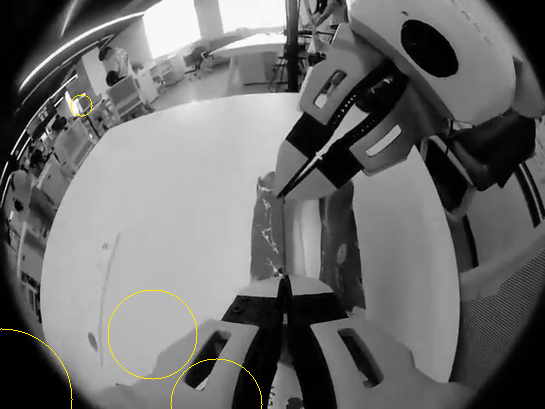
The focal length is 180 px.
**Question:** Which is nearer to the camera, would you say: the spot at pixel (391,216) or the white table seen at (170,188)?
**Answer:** The spot at pixel (391,216) sits closer.

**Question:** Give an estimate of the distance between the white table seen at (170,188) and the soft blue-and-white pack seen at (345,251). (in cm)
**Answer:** approx 28.6 centimeters

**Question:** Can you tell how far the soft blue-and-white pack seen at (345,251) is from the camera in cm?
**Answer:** 12.6 centimeters.

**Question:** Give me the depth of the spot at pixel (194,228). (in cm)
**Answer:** 22.8 centimeters or so.

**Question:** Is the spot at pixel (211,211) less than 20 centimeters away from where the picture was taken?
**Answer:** no

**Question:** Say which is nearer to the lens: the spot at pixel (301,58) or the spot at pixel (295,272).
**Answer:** The closer one is the spot at pixel (295,272).

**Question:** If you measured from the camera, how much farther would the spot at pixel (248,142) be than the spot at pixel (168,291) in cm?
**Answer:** Close to 14.4 centimeters.

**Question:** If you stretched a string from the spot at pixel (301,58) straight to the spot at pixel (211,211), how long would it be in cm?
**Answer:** I get 59.1 centimeters.

